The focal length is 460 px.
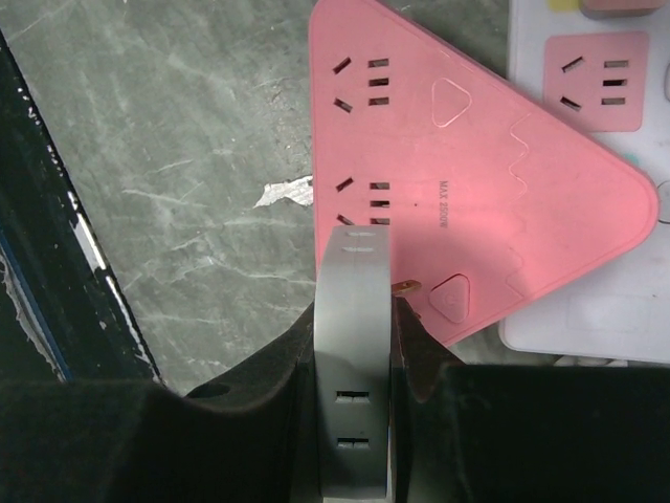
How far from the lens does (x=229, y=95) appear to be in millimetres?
233

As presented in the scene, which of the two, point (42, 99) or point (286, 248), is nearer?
point (286, 248)

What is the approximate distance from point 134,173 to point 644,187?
243mm

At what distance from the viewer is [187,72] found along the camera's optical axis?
0.785ft

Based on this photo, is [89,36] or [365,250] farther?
[89,36]

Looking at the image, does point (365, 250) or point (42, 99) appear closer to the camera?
point (365, 250)

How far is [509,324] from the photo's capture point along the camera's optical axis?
0.573 ft

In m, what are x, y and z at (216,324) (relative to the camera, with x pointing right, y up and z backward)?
(-0.065, -0.040, -0.259)

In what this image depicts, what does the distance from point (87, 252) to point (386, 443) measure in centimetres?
24.1

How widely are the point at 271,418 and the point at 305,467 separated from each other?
0.035 meters

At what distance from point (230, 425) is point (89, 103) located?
0.864 ft

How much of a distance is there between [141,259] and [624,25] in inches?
10.05

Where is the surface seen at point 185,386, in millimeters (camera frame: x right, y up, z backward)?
(-86, -78, -273)

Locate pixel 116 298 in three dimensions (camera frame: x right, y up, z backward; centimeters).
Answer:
(-12.6, -2.7, -27.8)

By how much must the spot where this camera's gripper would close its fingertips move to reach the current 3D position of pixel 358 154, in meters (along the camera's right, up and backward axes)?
(-0.001, 0.053, -0.015)

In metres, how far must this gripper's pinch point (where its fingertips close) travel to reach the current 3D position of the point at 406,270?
0.021

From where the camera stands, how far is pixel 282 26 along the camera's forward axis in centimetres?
21.8

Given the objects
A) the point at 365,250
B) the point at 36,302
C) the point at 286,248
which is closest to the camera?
the point at 365,250

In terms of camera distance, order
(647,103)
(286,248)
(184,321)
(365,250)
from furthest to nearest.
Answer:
(184,321) > (286,248) > (647,103) > (365,250)

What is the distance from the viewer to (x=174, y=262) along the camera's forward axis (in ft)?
0.857

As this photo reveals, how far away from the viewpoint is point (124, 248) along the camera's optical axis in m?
0.272

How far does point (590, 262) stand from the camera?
0.127 m

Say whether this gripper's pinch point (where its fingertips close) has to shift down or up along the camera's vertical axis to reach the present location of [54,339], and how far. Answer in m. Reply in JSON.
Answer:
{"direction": "down", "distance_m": 0.036}

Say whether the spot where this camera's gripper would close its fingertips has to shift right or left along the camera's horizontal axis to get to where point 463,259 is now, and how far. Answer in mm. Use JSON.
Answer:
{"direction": "right", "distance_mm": 33}

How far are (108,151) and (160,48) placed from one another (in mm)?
64

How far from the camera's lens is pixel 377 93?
0.515 ft

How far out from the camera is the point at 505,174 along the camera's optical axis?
13.8cm
